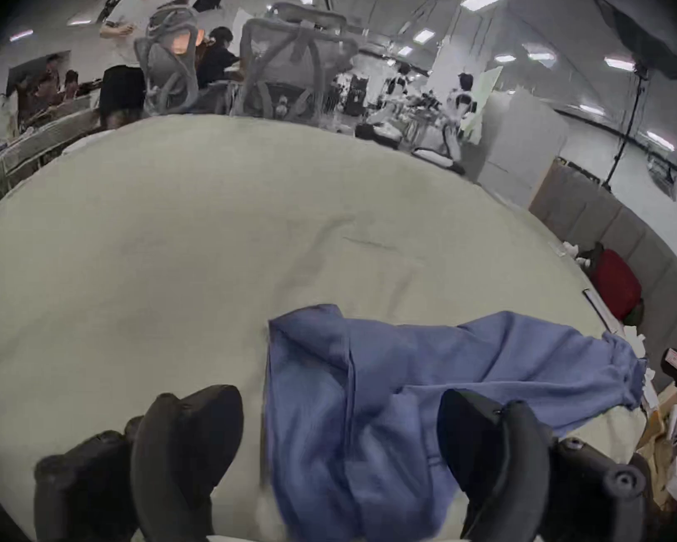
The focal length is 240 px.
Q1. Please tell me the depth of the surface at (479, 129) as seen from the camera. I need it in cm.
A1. 270.0 cm

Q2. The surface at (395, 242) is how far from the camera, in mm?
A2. 268 mm

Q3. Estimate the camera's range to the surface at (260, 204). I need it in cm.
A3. 25.8 cm

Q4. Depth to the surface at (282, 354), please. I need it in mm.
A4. 129 mm

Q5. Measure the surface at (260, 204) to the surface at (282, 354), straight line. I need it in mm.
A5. 188 mm

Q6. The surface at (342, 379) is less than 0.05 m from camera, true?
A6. no

